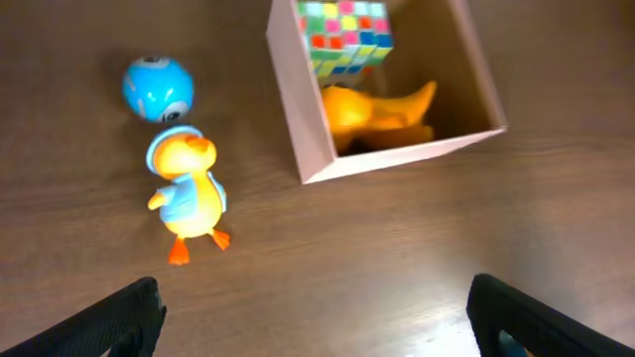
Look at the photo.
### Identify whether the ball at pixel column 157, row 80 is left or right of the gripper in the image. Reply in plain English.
To grasp the ball at pixel column 157, row 80, the jaws have to slide left.

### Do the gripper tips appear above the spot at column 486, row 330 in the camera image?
Yes.

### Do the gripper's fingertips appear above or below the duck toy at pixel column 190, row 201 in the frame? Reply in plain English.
In the frame, the gripper's fingertips are below the duck toy at pixel column 190, row 201.

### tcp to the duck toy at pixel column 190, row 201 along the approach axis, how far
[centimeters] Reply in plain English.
Along where the gripper points, the separation between its tips and the duck toy at pixel column 190, row 201 is 16.3 centimeters.

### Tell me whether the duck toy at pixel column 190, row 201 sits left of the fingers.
yes

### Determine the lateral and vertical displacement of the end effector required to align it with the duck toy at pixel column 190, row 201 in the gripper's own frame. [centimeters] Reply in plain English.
To center the duck toy at pixel column 190, row 201 on the tool axis, the gripper moves 10.7 centimeters left and 6.4 centimeters down.

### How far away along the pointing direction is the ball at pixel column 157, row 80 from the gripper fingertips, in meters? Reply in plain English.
Counting only the direction the gripper points, the ball at pixel column 157, row 80 is ahead of the jaw tips by 0.216 meters.

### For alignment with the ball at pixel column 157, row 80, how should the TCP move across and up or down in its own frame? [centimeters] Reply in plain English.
To center the ball at pixel column 157, row 80 on the tool axis, the gripper moves 14.0 centimeters left and 2.7 centimeters up.

